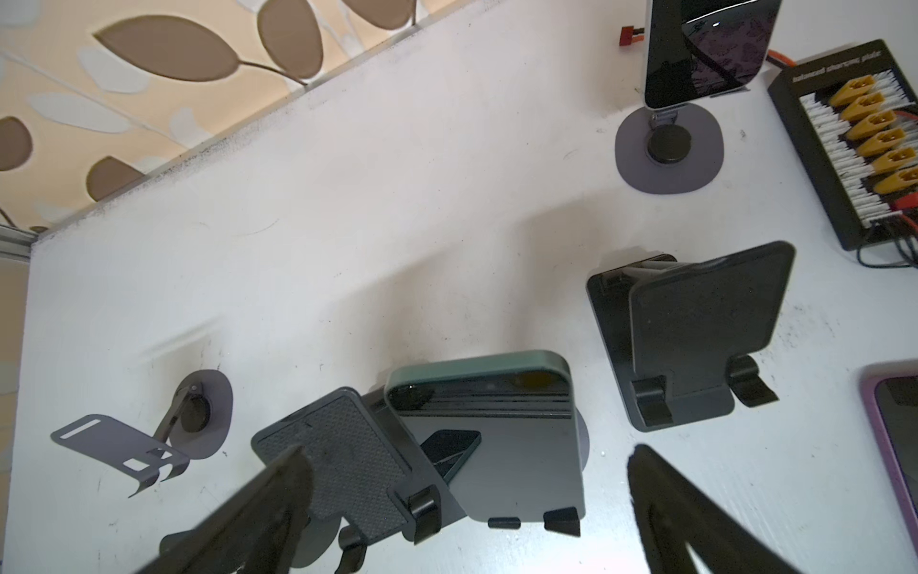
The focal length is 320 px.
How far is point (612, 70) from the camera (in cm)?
30.6
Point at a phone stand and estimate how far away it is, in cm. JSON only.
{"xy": [683, 319], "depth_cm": 15.7}
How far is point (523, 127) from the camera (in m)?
0.317
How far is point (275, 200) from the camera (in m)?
0.376
